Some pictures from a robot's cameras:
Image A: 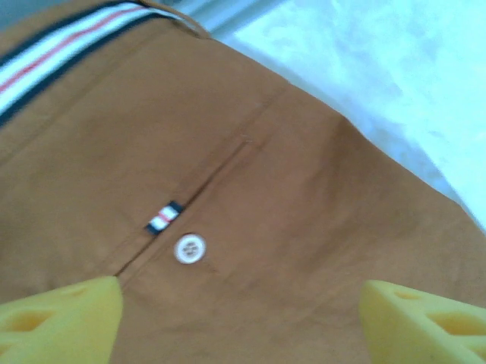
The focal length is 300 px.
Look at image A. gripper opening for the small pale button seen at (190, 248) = 1.6 cm
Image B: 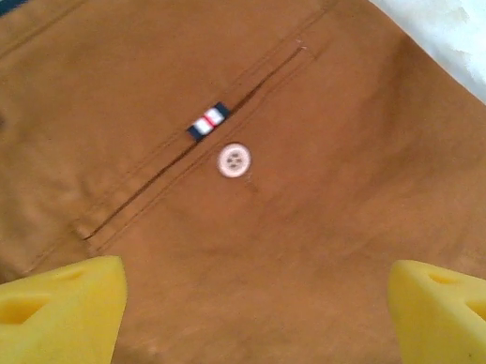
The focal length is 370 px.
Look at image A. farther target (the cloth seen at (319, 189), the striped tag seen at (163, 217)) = the cloth
